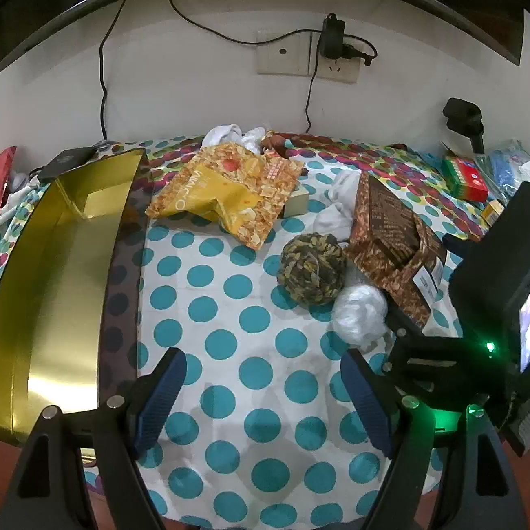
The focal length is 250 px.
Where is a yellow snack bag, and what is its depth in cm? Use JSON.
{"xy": [226, 192], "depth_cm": 22.5}
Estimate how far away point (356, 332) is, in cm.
16.4
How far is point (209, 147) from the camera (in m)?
0.251
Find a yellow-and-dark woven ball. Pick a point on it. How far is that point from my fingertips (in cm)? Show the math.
Where the fingertips would meet: at (262, 346), depth ~ 13.1 cm
Yellow-and-dark woven ball: at (312, 269), depth ~ 16.9 cm
Forward = object depth - fingertip depth = 16.9 - 13.1 = 3.8 cm
Right of the fingertips ~ 3.4 cm
Down from the fingertips ~ -4.3 cm
Total distance = sqrt(forward**2 + right**2 + down**2) = sqrt(3.8**2 + 3.4**2 + (-4.3)**2) = 6.7 cm
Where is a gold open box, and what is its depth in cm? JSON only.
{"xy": [59, 277], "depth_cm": 21.0}
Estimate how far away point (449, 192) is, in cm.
32.6
